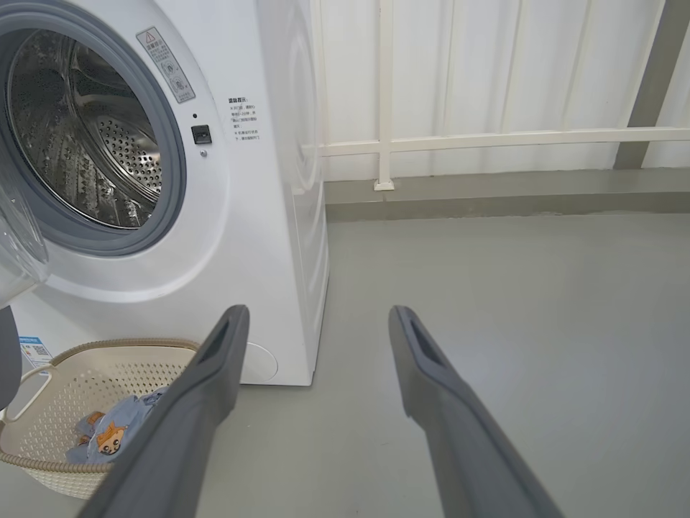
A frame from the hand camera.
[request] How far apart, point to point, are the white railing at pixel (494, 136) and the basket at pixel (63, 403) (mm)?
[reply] 1300
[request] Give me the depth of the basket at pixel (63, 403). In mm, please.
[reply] 543
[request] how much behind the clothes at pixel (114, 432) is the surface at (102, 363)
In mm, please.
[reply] 104
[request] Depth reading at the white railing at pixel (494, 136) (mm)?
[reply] 1186
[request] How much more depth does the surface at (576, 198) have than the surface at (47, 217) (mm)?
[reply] 672
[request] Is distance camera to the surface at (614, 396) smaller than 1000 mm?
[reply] yes
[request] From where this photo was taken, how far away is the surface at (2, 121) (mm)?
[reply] 457
